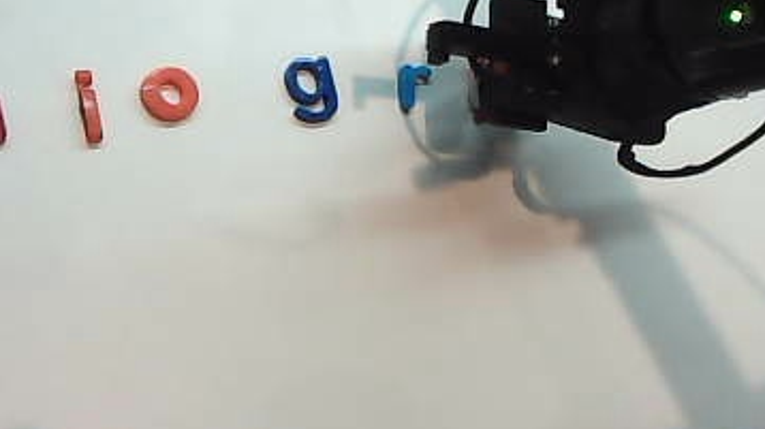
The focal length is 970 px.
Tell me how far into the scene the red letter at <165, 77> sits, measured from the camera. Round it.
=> 43 centimeters
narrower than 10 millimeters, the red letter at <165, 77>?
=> no
